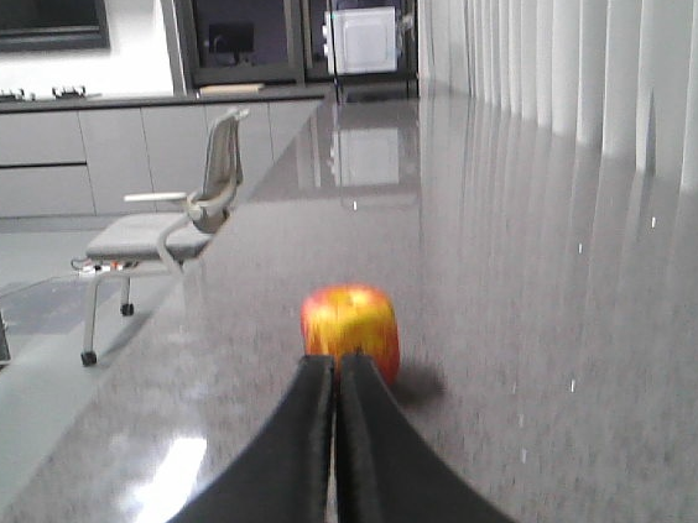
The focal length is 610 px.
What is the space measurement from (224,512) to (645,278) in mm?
587

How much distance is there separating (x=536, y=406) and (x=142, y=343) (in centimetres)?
31.4

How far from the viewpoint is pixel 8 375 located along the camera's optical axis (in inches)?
88.01

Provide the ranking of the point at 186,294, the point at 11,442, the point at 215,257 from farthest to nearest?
the point at 11,442 → the point at 215,257 → the point at 186,294

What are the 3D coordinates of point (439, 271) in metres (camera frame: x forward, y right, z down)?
(0.631, 0.093, 0.010)

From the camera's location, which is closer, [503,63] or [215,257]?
[215,257]

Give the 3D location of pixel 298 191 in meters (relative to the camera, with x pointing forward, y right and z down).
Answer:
(1.038, -0.086, -0.121)

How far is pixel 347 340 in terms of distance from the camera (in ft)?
1.241

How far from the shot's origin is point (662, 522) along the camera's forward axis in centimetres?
29.5

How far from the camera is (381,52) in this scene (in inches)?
104.33

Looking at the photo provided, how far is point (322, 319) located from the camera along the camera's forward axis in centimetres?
38.5

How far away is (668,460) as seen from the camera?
0.336m

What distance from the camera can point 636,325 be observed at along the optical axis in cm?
49.1

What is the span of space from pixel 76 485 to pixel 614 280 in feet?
1.572

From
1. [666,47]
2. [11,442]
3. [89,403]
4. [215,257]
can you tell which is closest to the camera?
[89,403]

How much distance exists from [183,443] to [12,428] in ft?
6.044

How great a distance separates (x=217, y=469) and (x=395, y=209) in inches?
23.14

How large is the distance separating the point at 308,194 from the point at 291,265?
0.343 metres

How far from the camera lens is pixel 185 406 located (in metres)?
0.412

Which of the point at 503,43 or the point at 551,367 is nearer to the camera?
the point at 551,367

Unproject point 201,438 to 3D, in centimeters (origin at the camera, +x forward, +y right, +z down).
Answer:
(37.6, -9.1, 10.8)

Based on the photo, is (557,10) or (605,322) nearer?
(605,322)

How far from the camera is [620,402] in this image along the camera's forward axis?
390 millimetres
